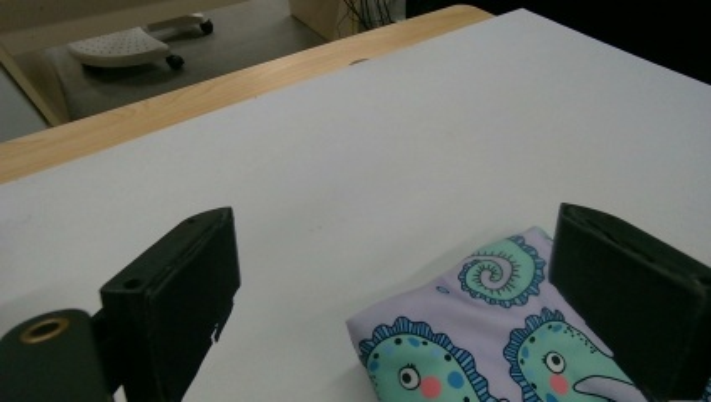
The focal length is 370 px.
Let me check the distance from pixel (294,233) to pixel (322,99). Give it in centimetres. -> I'd say 16cm.
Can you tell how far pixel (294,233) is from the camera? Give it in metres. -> 0.25m, roughly.
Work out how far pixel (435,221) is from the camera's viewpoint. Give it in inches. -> Maybe 10in.
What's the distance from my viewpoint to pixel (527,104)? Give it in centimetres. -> Pixel (527,104) sits about 35cm away.
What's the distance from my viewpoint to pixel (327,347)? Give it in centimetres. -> Roughly 20cm.
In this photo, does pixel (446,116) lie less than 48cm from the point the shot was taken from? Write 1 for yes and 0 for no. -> 1
